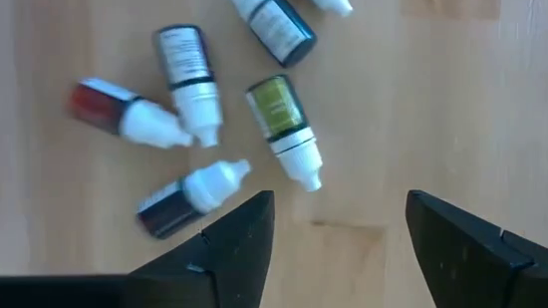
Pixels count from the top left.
To get farther from the white-capped dropper bottle at (182, 202), which way should the gripper slide sideways in the camera's view, left or right? Return JSON.
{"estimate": "right"}
In a horizontally flipped copy of this image, which side of the white dropper cap at (300, 159) would the white-capped dropper bottle at (182, 202) be on, right or left? Return JSON.
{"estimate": "right"}
